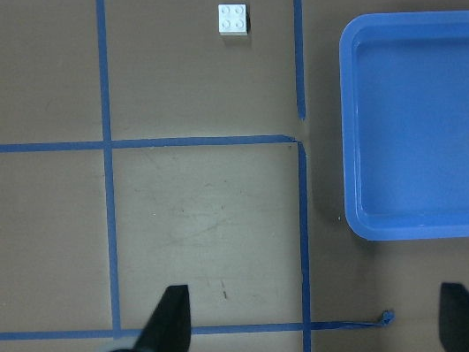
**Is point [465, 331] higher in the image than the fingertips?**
No.

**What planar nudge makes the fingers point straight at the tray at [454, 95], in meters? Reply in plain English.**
0.194 m right and 0.077 m up, roughly.

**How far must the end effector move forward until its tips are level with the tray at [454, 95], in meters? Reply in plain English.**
0.347 m.

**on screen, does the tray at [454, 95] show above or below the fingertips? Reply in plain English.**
In the picture, the tray at [454, 95] is above the fingertips.

